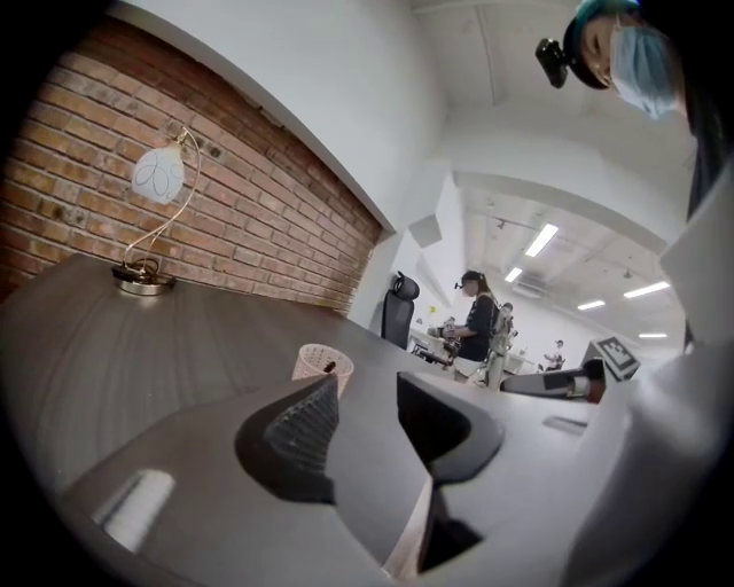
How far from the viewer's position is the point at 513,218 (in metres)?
2.377

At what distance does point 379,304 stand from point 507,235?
3.606 meters

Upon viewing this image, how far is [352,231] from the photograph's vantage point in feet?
3.323

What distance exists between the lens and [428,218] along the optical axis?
1098 mm

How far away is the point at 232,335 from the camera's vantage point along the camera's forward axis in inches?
12.83

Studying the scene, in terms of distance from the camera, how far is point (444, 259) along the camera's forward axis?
2467mm

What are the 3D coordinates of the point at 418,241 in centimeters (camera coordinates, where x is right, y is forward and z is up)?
(39.5, 135.2, 40.2)

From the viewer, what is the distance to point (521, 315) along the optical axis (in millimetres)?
4381

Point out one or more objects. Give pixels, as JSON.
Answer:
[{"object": "desk", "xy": [139, 357]}]

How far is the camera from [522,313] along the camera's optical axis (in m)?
4.371

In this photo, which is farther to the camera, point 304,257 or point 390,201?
point 390,201

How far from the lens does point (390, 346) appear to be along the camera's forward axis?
0.775 meters

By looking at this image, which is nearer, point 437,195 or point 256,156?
point 256,156

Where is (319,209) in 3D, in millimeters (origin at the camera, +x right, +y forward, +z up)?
(-245, 780, 398)

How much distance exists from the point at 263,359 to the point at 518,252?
16.412ft

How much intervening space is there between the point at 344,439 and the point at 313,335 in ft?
1.232

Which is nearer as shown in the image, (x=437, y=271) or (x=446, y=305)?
(x=437, y=271)

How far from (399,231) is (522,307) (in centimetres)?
572.3
